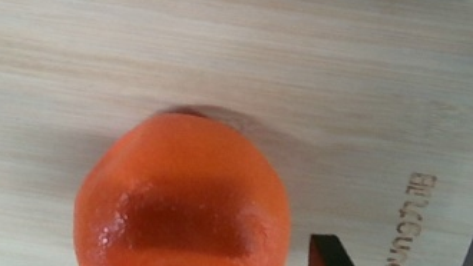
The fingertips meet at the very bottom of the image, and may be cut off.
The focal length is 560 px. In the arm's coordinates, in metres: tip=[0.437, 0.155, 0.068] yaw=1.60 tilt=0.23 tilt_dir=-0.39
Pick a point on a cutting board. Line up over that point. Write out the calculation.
Cutting board: pixel (19, 23)
Where the gripper would land: (149, 249)
Gap right in the image ≈ -0.055 m
Gap up in the image ≈ 0.059 m
Image right, in the arm's axes = (cos(yaw), sin(yaw)) = (cos(1.60), sin(1.60)) = (-0.029, 1.000)
Image up, in the arm's axes = (-sin(yaw), cos(yaw)) = (-1.000, -0.029)
Move = gap right · image right + gap up · image up = -0.055 · (-0.029, 1.000) + 0.059 · (-1.000, -0.029) = (-0.057, -0.057) m
Target = tip + move = (0.437, 0.155) + (-0.057, -0.057) = (0.380, 0.098) m
Distance to move = √((-0.057)² + (-0.057)²) = 0.081 m
Lined up already (within 0.02 m)? 0.081 ≥ 0.02, so no
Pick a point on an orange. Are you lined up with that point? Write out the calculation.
Orange: pixel (181, 212)
Where the gripper would land: (149, 249)
Gap right in the image ≈ 0.009 m
Gap up in the image ≈ 0.012 m
Image right, in the arm's axes = (cos(yaw), sin(yaw)) = (cos(1.60), sin(1.60)) = (-0.029, 1.000)
Image up, in the arm's axes = (-sin(yaw), cos(yaw)) = (-1.000, -0.029)
Move = gap right · image right + gap up · image up = 0.009 · (-0.029, 1.000) + 0.012 · (-1.000, -0.029) = (-0.012, 0.009) m
Target = tip + move = (0.437, 0.155) + (-0.012, 0.009) = (0.425, 0.164) m
Distance to move = √((-0.012)² + 0.009²) = 0.015 m
Lined up (within 0.02 m)? 0.015 < 0.02, so yes
